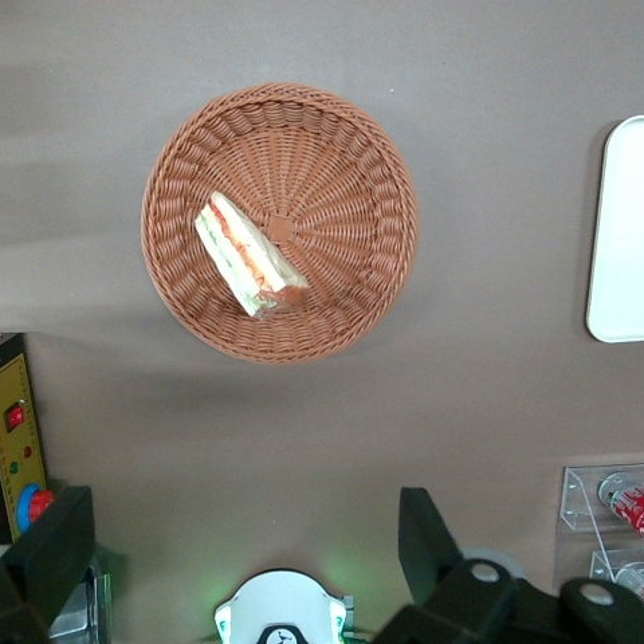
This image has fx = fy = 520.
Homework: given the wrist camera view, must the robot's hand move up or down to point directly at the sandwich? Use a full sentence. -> To point right at the sandwich, the image-frame shift for the gripper is up.
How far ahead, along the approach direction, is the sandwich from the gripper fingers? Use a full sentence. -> Projected onto the approach axis, the distance from the fingertips to the sandwich comes to 36.6 cm.
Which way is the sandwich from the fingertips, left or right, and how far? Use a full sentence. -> Centering the tool tip on the sandwich calls for a sideways translation of 2.6 cm left.
